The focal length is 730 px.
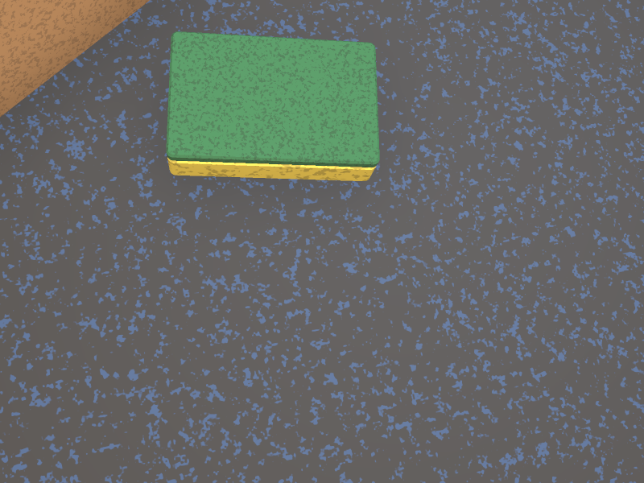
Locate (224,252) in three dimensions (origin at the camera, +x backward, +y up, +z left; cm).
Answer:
(-34.5, -0.5, 4.6)

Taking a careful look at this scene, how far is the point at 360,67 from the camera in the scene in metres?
0.351

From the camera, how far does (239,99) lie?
1.110ft

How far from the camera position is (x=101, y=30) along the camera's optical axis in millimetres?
360

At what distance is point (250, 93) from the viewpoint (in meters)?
0.340

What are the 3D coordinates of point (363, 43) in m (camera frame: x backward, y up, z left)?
(-0.355, 0.096, -0.020)

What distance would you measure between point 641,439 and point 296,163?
8.29 inches

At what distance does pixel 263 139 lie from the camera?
33.5 cm

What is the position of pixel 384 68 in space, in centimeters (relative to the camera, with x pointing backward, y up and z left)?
(-38.2, 9.1, -3.3)

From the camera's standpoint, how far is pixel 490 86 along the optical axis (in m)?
0.388

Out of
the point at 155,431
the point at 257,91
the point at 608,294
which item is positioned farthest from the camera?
the point at 608,294

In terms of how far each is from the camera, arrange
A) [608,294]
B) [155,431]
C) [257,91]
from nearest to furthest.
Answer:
[155,431], [257,91], [608,294]

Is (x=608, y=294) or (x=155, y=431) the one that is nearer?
(x=155, y=431)

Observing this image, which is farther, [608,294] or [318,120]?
[608,294]

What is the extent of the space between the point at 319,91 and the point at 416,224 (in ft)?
0.266

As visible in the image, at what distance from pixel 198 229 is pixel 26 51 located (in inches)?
4.34

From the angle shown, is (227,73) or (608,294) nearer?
(227,73)

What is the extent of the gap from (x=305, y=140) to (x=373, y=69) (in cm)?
5.1

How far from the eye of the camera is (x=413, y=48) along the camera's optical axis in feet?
1.272

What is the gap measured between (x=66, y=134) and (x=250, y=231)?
3.95 inches

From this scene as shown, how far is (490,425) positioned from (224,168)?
17.3 centimetres

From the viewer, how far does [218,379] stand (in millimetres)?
329

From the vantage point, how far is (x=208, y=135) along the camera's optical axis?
332 mm
